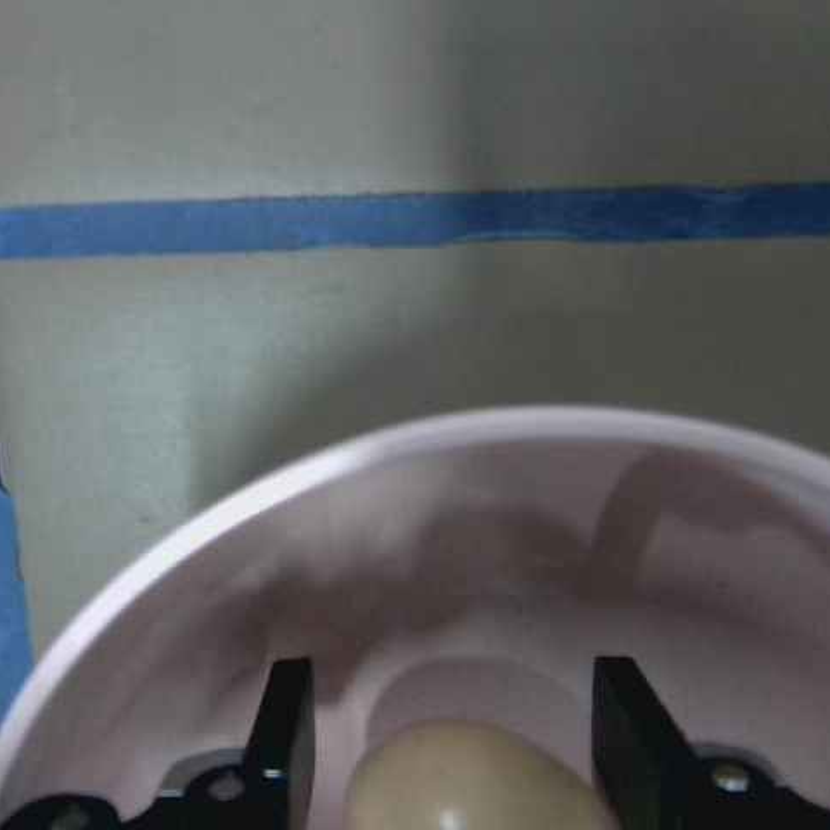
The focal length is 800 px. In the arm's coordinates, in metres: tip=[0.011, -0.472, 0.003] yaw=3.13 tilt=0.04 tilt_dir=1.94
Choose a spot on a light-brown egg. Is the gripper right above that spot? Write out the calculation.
Light-brown egg: pixel (471, 787)
Going straight down, the gripper lands at: (450, 705)
Offset right in the image: about 0.003 m
Offset up in the image: about -0.009 m
Image right, in the arm's axes = (cos(yaw), sin(yaw)) = (cos(3.13), sin(3.13)) = (-1.000, 0.012)
Image up, in the arm's axes = (-sin(yaw), cos(yaw)) = (-0.012, -1.000)
Move = offset right * image right + offset up * image up = 0.003 * (-1.000, 0.012) + (-0.009) * (-0.012, -1.000) = (-0.003, 0.009) m
Goal = tip + move = (0.011, -0.472) + (-0.003, 0.009) = (0.008, -0.463) m
Distance to move = sqrt((-0.003)^2 + 0.009^2) = 0.009 m
Lined up (within 0.02 m)? 0.009 < 0.02, so yes
